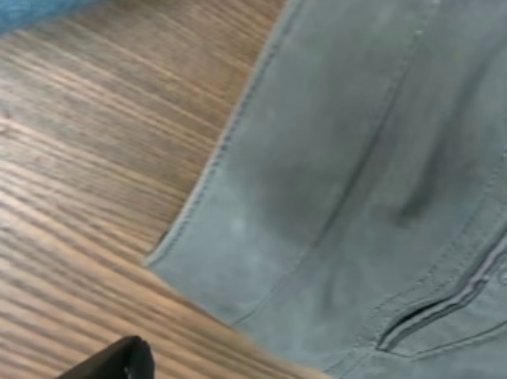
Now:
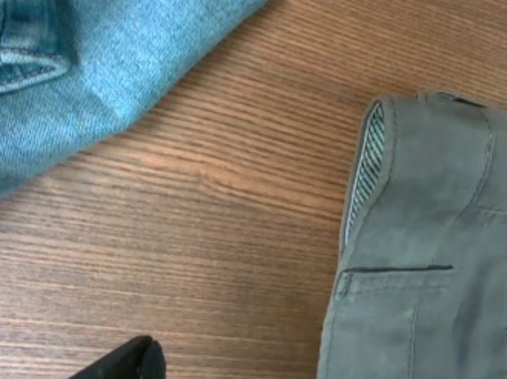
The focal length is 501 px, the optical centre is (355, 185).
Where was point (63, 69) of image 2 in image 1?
out of view
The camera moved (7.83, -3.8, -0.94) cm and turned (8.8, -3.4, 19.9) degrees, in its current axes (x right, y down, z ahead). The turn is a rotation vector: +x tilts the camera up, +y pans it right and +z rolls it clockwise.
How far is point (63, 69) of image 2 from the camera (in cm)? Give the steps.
Match in image 1: out of view, so can't triangulate
Depth ≈ 15.9 cm
